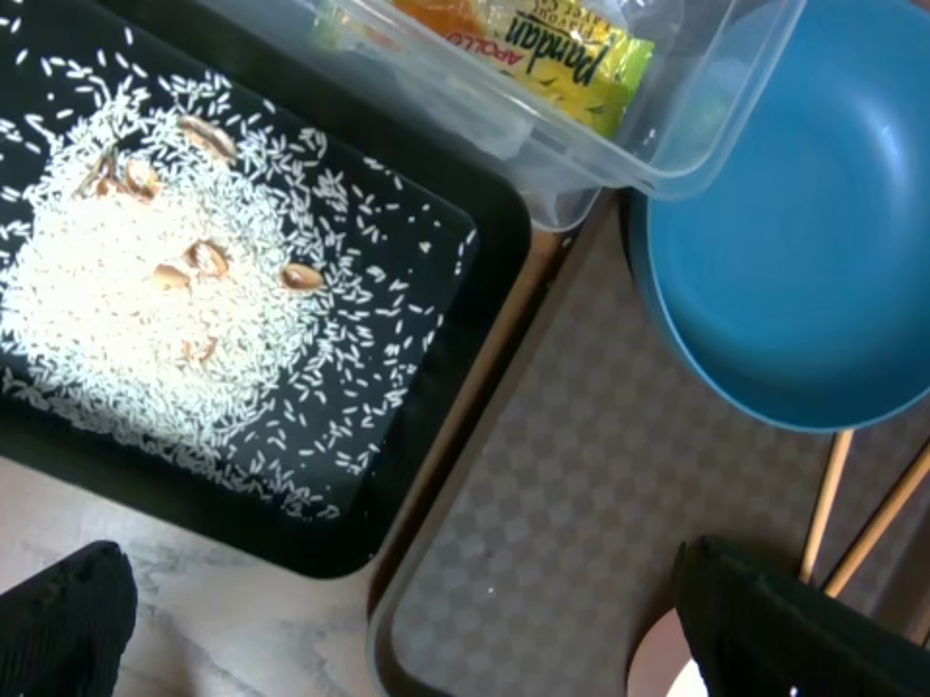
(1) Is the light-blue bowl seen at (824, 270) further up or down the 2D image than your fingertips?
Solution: In the 2D image, the light-blue bowl seen at (824, 270) appears further up.
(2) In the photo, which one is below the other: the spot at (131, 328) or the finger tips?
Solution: In the photo, the finger tips are below the spot at (131, 328).
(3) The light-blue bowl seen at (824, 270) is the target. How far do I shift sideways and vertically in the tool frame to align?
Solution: It's 232 millimeters right and 38 millimeters down.
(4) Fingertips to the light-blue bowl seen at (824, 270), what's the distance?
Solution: That's about 347 millimeters.
